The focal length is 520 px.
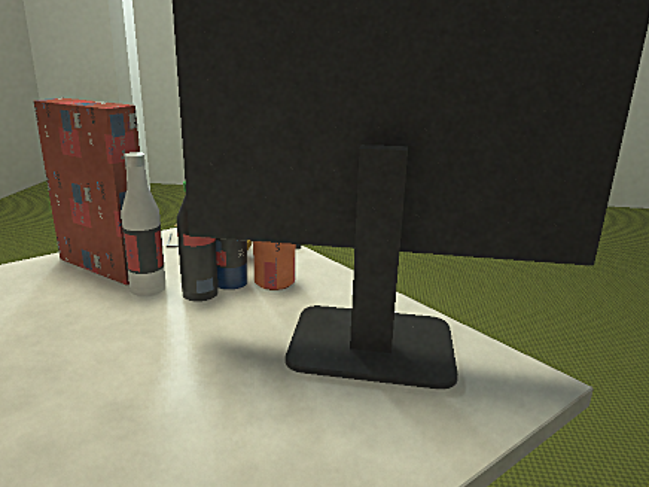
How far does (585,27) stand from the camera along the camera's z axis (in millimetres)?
559

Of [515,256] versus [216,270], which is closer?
[515,256]

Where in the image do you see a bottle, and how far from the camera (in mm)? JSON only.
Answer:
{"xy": [142, 231], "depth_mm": 809}

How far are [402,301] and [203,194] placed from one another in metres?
0.374

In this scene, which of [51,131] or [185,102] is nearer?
[185,102]

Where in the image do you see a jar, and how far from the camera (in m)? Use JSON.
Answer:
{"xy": [273, 265], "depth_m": 0.860}

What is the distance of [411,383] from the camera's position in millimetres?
647

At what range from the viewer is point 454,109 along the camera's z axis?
0.604m

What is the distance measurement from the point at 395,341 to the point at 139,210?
0.436m

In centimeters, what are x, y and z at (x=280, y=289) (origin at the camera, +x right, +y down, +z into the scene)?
(-7.5, 7.9, 88.5)

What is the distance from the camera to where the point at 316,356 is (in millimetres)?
685

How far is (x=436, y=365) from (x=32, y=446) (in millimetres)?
476

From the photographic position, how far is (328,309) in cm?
80.7

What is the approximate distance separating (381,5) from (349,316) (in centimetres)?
42.9

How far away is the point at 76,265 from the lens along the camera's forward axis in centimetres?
95.3

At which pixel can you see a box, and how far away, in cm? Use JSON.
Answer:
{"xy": [88, 179], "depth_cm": 85.1}

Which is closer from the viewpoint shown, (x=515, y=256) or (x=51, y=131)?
(x=515, y=256)

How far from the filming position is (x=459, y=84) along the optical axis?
0.594 m

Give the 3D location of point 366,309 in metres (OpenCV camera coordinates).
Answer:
(0.054, 0.085, 0.680)

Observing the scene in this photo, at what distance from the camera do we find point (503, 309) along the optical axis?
8.739 feet
